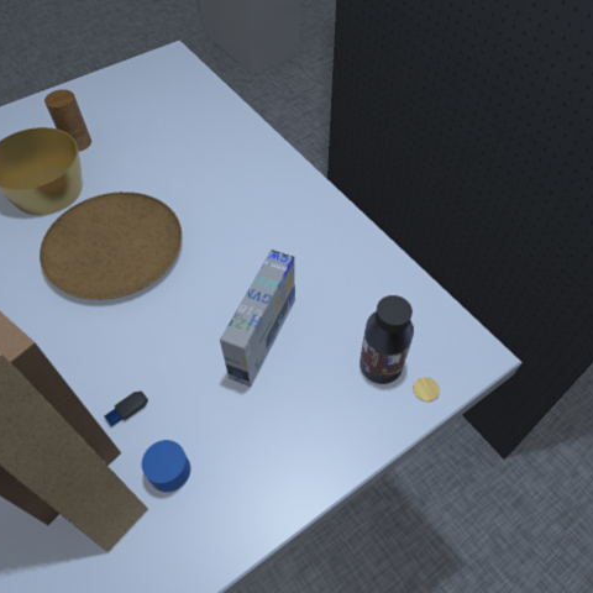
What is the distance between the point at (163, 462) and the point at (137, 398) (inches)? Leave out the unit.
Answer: 3
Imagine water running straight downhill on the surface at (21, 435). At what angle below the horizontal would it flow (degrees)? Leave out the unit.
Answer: 76
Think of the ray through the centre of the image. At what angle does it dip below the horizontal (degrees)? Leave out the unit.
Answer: 55
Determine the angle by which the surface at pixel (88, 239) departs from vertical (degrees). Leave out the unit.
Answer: 90
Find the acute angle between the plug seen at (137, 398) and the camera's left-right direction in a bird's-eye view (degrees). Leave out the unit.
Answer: 40
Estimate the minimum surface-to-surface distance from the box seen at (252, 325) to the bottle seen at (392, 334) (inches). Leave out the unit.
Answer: 3
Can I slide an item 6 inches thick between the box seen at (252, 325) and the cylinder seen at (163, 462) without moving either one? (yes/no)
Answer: No.
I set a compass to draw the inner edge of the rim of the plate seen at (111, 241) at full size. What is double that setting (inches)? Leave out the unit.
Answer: 6
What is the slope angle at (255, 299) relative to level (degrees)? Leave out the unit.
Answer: 0
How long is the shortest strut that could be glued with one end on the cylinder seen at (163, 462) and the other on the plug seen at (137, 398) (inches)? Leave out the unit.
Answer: 2
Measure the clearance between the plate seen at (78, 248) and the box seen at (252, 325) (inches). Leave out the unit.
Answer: 4
